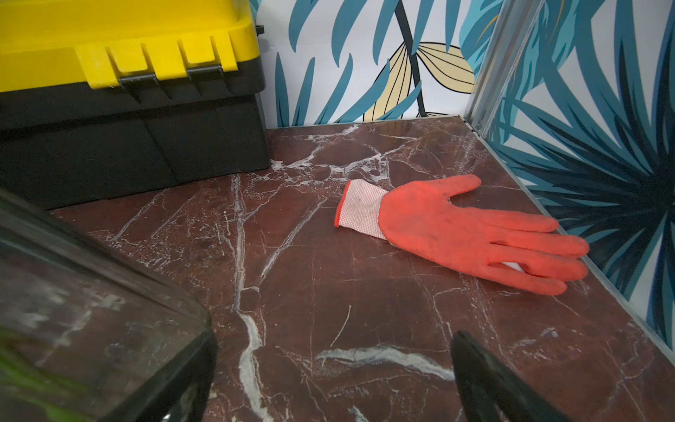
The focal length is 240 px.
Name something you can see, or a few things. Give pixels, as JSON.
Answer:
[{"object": "vase", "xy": [72, 292]}]

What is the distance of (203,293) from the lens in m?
0.22

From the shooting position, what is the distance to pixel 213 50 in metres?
0.21

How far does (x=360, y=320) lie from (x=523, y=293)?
0.14 metres

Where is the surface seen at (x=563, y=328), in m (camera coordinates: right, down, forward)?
(0.183, 0.089, 0.187)

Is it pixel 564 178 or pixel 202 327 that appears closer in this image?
pixel 202 327

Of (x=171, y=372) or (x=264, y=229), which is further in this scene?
(x=264, y=229)

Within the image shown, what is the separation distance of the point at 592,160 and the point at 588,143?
0.066 ft

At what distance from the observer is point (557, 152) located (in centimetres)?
31.2

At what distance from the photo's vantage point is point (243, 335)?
0.19 meters

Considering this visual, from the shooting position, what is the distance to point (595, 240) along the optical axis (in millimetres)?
274

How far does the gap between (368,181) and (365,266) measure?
0.385ft

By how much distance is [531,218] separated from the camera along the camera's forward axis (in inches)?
9.46

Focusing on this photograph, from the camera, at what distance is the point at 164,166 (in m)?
0.28

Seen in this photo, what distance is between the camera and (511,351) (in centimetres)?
17.8

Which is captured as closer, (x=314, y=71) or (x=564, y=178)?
(x=564, y=178)

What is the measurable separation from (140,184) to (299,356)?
27.5 centimetres

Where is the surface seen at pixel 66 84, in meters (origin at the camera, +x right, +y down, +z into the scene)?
(-0.221, -0.096, 0.197)
